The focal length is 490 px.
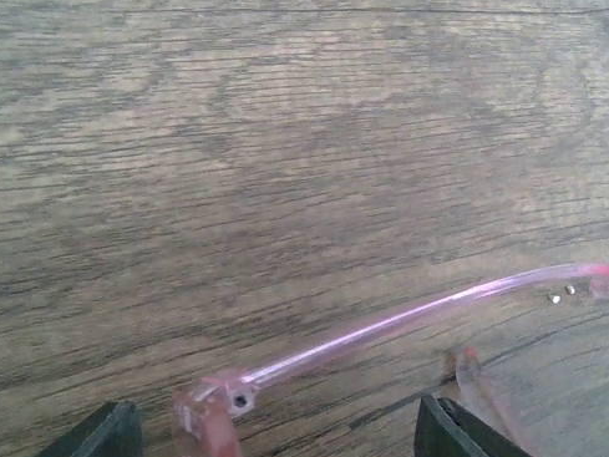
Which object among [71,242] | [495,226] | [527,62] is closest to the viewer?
[71,242]

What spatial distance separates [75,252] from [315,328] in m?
0.058

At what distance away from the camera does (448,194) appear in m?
0.149

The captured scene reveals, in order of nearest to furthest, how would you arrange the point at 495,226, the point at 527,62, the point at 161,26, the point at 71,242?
the point at 71,242 < the point at 161,26 < the point at 495,226 < the point at 527,62

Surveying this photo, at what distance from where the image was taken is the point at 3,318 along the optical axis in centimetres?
9.2

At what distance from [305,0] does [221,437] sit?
12.2cm

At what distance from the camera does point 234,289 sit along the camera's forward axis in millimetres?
113

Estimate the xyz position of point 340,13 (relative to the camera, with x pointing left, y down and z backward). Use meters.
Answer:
(-0.011, -0.065, -0.151)

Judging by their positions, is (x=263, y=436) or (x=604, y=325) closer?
(x=263, y=436)

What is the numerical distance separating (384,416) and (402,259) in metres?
0.042

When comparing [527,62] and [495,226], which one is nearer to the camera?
[495,226]

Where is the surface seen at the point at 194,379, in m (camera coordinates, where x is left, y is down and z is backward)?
(0.024, 0.033, -0.104)

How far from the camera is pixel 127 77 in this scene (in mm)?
116

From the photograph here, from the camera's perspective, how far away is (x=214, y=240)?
11.5 centimetres

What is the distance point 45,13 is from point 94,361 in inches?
3.20

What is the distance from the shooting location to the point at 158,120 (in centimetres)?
11.7

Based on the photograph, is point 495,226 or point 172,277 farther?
point 495,226

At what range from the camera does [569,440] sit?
0.471 feet

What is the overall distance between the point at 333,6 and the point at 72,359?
122mm

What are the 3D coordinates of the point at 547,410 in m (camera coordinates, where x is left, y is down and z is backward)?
(-0.071, 0.053, -0.143)

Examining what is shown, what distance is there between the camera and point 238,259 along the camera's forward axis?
0.116m

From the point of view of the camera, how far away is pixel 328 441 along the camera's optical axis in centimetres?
11.3

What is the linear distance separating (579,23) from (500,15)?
44 millimetres
